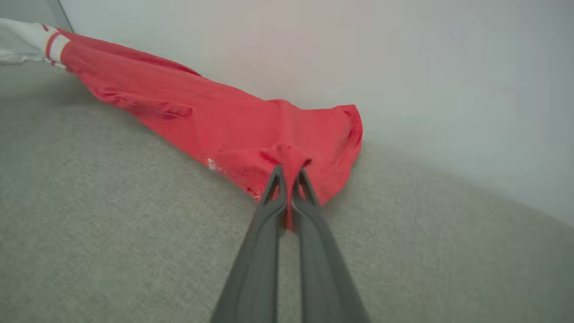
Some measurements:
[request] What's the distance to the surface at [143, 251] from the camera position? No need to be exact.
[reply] around 0.15 m
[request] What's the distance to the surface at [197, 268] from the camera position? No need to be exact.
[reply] around 0.15 m
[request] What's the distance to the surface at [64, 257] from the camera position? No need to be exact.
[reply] around 0.14 m
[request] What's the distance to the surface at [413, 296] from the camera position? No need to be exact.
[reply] around 0.16 m
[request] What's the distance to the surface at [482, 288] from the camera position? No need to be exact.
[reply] around 0.18 m
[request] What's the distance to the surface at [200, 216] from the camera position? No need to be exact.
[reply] around 0.18 m
